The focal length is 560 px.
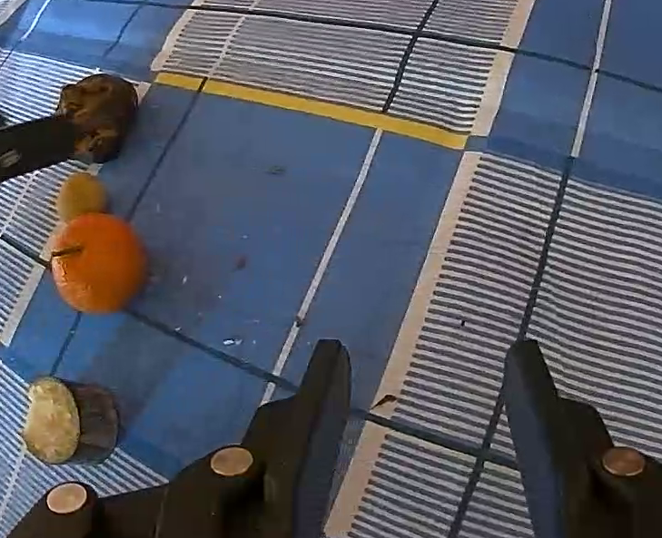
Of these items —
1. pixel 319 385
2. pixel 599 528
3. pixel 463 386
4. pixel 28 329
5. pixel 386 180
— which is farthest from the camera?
pixel 28 329

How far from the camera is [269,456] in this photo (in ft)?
0.282

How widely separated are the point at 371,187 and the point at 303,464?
145 millimetres

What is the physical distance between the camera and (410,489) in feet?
0.556

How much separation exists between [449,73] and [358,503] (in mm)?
173

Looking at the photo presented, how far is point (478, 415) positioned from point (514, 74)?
0.138 metres

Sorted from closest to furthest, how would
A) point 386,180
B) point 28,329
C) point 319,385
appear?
point 319,385 → point 386,180 → point 28,329

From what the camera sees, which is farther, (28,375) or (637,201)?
(28,375)

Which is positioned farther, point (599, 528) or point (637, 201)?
point (637, 201)

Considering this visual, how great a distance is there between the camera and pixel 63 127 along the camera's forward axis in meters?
0.201

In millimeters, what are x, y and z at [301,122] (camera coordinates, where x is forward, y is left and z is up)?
(234, 13, 62)

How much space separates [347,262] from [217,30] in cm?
15.2

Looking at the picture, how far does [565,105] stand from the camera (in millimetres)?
202

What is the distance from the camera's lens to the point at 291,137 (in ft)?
0.764

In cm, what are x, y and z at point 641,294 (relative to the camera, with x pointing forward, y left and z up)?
(17.1, -10.6, -1.1)

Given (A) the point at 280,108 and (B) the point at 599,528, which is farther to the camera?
(A) the point at 280,108

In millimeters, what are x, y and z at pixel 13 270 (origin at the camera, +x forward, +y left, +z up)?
(248, 161, -5)

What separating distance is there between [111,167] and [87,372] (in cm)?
9.9

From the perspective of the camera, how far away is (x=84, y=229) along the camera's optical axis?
0.668ft

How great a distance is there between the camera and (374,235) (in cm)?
20.6

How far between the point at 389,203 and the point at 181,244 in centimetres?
8.9

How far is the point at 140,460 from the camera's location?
19.8 centimetres

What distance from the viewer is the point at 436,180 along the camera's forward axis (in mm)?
207
